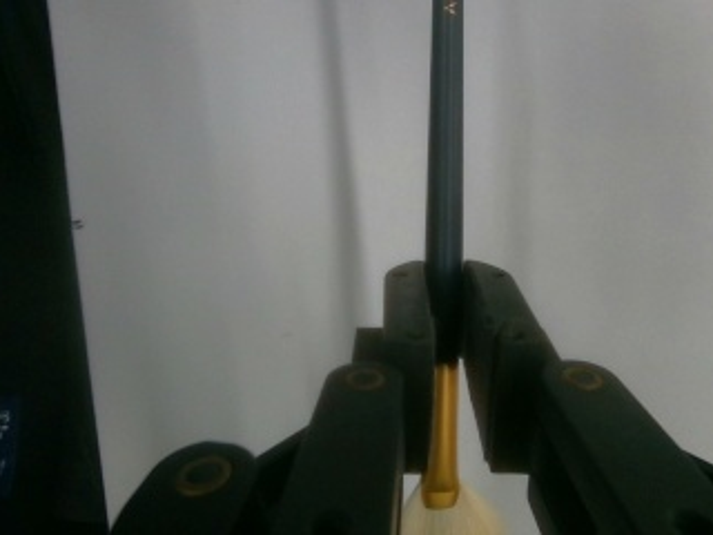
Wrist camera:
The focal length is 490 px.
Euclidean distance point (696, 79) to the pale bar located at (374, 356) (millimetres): not visible
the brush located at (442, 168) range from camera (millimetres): 88
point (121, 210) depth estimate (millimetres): 165
